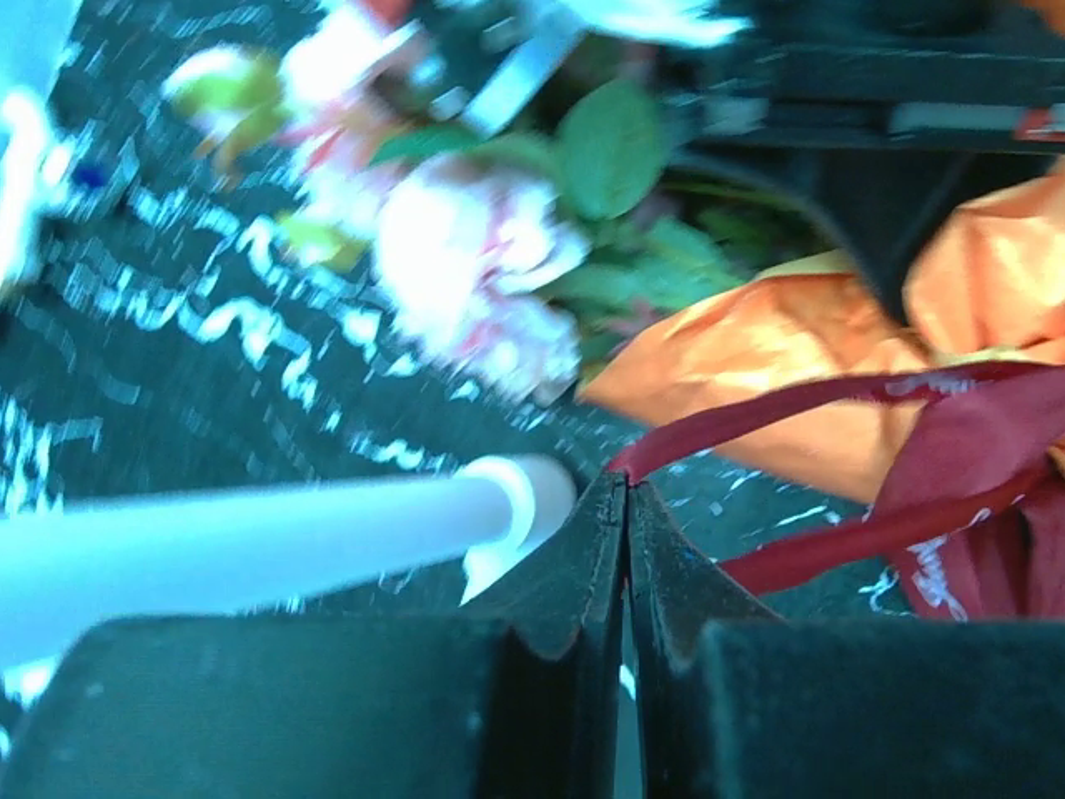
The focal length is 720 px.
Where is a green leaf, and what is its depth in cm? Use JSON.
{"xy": [611, 148], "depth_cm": 20.6}
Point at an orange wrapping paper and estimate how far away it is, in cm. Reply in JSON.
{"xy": [1029, 265], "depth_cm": 19.2}
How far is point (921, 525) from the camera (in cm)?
19.9
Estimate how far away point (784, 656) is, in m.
0.03
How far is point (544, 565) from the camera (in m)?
0.09
